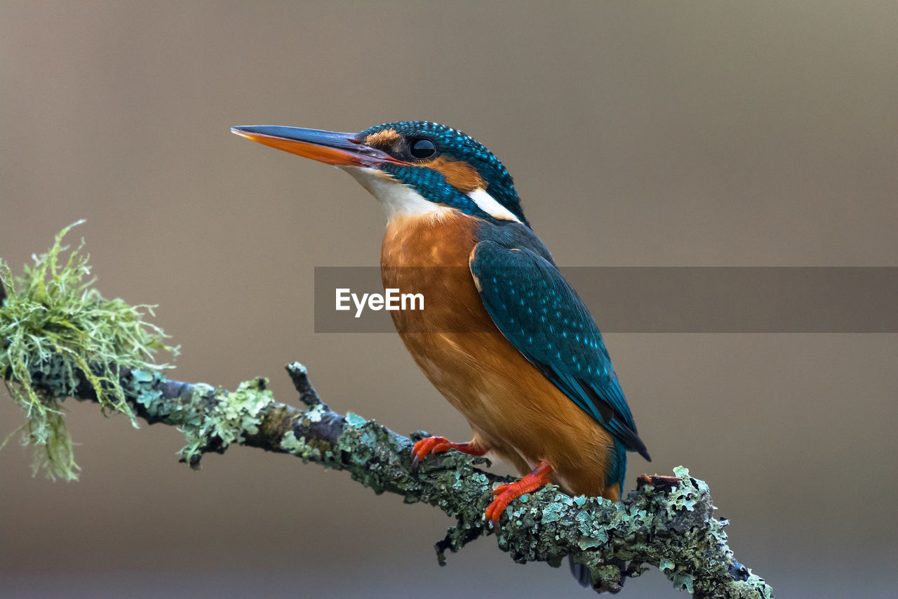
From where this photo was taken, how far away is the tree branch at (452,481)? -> That's 29.7 centimetres.
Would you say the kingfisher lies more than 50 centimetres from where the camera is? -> no
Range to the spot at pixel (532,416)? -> About 30.0 centimetres.
